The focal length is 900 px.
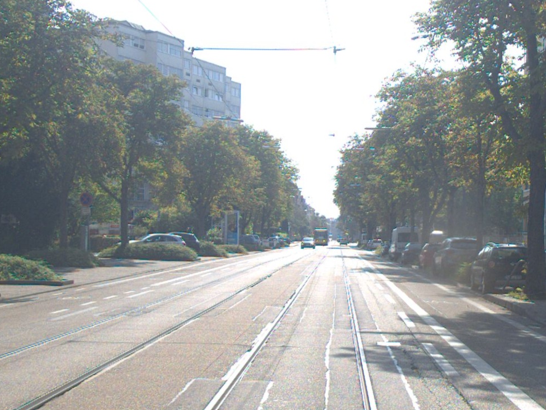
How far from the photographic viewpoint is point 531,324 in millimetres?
18037

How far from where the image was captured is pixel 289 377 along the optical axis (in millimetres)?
10004

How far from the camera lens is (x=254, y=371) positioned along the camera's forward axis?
10.5 m

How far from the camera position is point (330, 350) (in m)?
12.8

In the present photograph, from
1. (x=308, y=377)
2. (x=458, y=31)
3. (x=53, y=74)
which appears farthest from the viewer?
(x=53, y=74)

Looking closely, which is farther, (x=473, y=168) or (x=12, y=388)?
(x=473, y=168)

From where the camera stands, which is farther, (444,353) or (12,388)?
(444,353)

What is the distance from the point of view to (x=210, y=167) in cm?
7583

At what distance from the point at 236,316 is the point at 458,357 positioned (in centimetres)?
649

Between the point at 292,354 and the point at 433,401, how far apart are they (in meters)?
3.76

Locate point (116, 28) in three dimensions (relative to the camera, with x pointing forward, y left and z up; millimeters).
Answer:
(27994, 4689, 5082)

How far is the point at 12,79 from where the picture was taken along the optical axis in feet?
88.6

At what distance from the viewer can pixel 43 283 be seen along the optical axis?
27.6m

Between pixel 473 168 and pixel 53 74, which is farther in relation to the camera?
pixel 473 168

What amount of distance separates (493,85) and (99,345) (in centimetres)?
1562

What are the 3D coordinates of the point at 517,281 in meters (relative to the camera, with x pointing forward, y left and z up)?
(26.90, -7.41, -2.21)

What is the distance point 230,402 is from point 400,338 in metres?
6.35

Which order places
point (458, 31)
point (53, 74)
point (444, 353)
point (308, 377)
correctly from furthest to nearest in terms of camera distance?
point (53, 74) → point (458, 31) → point (444, 353) → point (308, 377)

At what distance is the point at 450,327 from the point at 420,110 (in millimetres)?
27517

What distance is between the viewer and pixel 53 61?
86.4ft

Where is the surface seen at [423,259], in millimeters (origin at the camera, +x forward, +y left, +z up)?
(47846, -8043, -2745)

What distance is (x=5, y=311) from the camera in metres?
19.6

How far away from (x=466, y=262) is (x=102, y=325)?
19.4 metres
